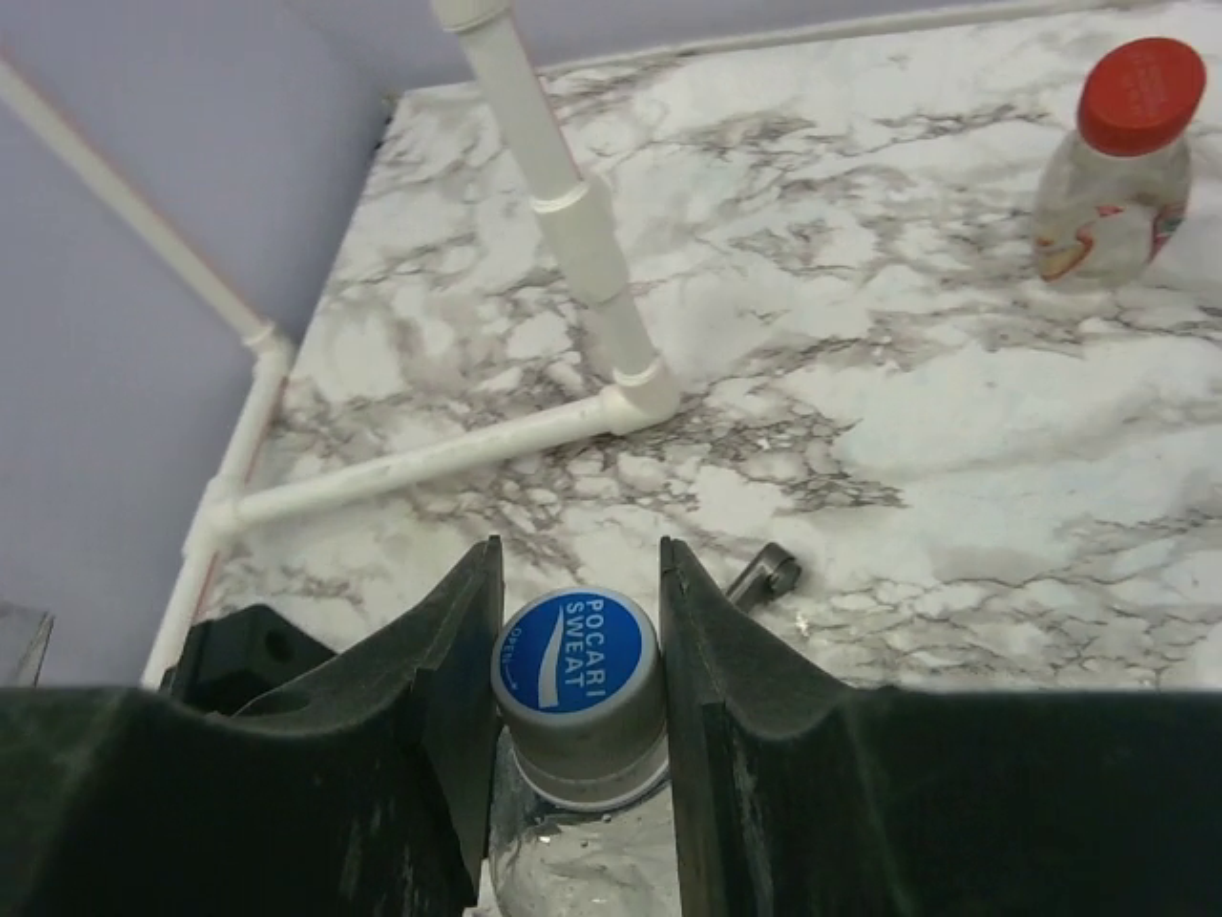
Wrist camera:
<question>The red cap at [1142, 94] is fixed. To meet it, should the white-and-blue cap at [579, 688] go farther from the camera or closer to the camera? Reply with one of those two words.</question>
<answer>farther</answer>
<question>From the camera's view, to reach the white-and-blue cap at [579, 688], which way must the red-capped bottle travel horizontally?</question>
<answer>left</answer>
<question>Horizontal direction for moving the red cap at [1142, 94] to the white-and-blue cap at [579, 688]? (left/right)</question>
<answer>left</answer>
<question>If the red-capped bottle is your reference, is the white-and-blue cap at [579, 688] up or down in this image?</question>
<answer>down</answer>
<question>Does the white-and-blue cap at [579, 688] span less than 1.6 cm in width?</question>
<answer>nope</answer>
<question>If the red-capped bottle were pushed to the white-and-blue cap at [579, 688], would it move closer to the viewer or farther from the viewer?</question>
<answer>closer</answer>
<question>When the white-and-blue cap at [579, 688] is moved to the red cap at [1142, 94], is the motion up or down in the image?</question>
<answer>up</answer>
